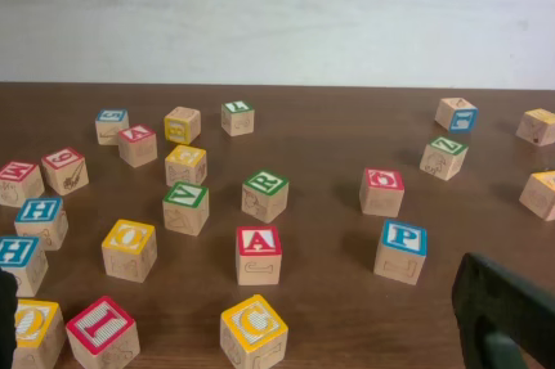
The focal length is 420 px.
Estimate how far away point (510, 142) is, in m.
0.491
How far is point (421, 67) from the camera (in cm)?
60.9
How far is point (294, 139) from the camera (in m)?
0.491
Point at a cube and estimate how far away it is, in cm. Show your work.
Location: (403, 242)
Opposite edges: (394, 278), (409, 225)
Size in the image = √((409 - 394)² + (278 - 225)²) = 55 px
Actual size ≈ 4.1 cm
Distance = focal length · actual size / size in the image = 420 · 4.1 / 55 = 31.3 cm
